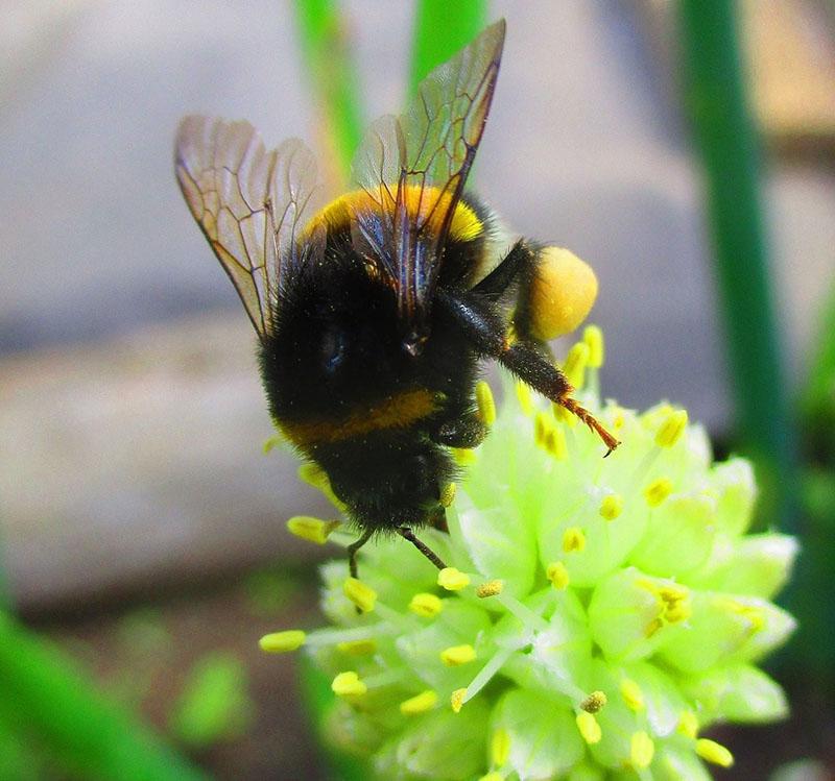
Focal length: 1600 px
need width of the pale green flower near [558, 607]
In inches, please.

It's about 0.9in across.

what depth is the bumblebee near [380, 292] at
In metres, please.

It's 0.070m away.

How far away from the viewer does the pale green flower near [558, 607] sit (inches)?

2.9in from the camera.

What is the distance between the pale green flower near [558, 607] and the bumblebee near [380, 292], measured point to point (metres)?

My estimate is 0.017m.

